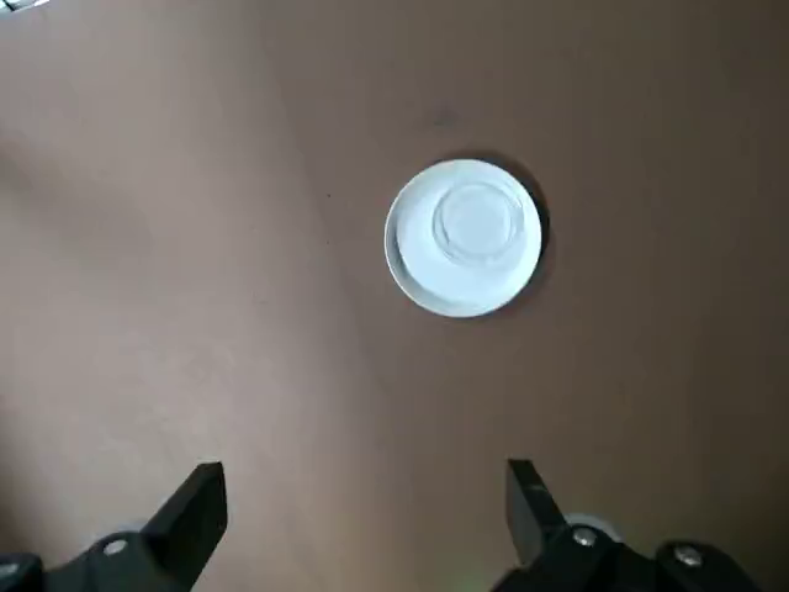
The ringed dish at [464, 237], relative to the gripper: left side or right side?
Right.
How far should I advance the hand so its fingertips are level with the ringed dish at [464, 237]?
Around 43 centimetres.
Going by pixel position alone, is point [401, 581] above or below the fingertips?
Below.
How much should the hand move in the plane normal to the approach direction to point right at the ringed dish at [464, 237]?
Right 9 centimetres and up 8 centimetres.
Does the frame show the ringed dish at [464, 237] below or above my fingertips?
Above.
